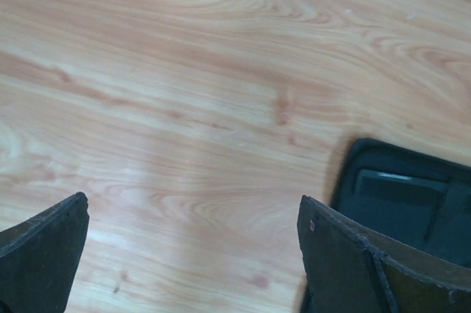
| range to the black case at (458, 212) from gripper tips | 32.6 centimeters |
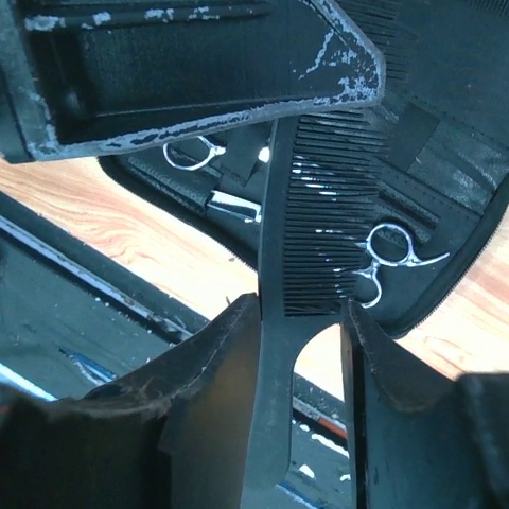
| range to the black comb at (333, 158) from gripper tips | 11.4 centimeters |
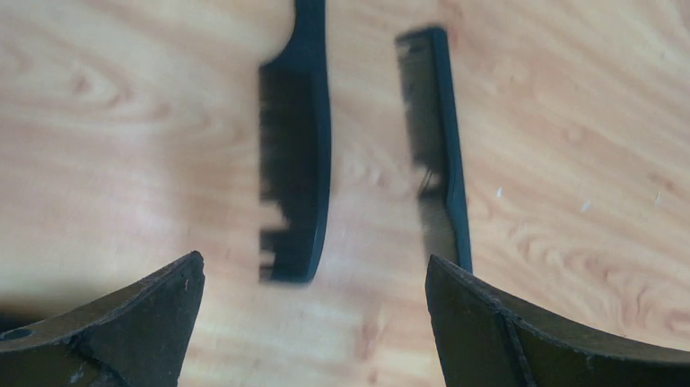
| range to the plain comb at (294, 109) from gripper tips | 8.1 centimeters |
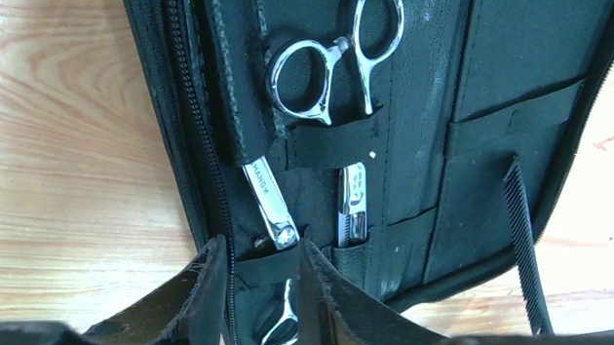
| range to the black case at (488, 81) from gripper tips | 12.6 centimeters |
